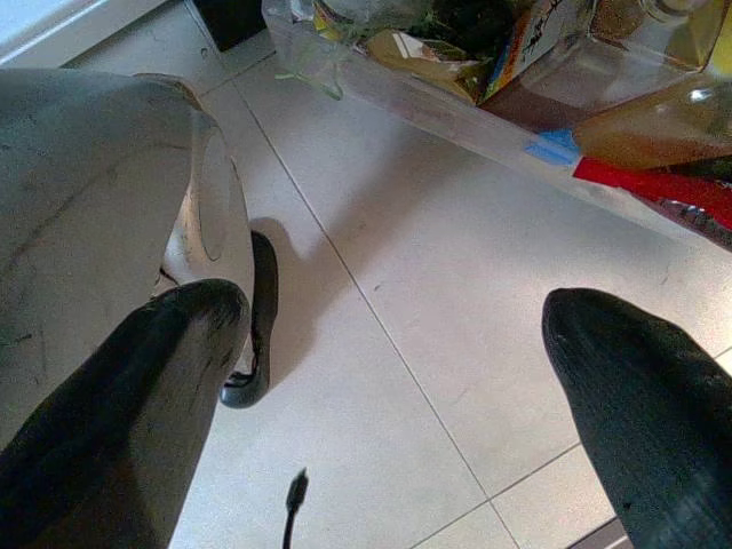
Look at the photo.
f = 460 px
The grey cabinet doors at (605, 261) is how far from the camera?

Not in frame.

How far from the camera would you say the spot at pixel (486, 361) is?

57.5cm.

